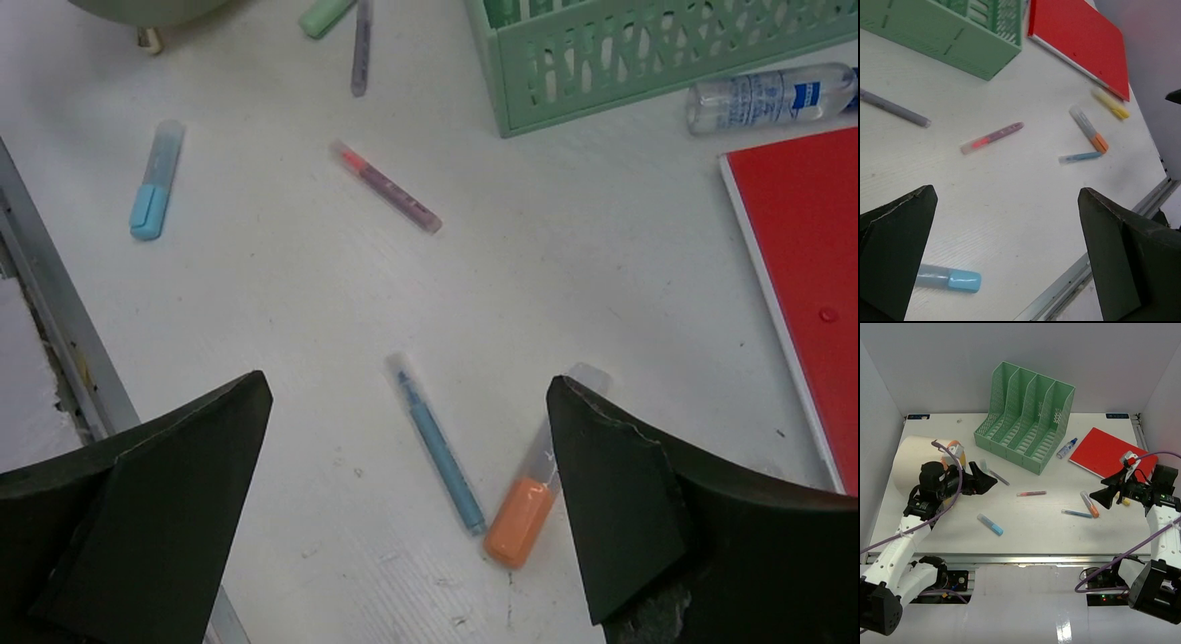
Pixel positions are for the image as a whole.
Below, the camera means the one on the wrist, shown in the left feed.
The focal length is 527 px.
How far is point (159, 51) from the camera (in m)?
0.526
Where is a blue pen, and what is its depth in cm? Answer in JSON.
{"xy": [439, 443], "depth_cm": 30.8}
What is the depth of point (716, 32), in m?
0.331
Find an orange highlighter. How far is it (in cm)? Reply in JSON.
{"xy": [536, 490], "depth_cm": 28.0}
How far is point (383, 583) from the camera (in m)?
0.293
